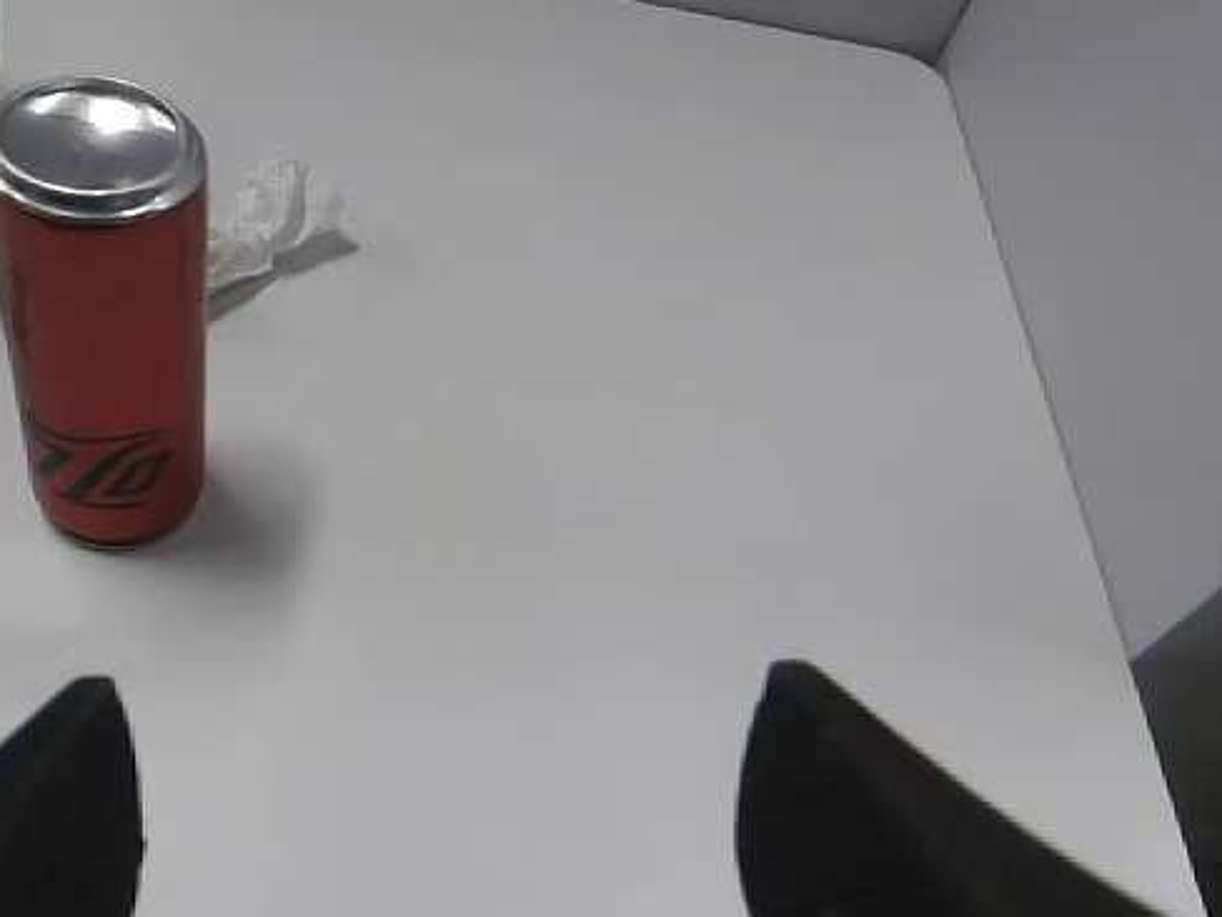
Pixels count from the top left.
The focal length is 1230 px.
[request] Camera-to-cola range in millimetres? Leave out the unit.
[reply] 313
[request] How much is the width of the cola in millimetres? Leave out the unit.
[reply] 52
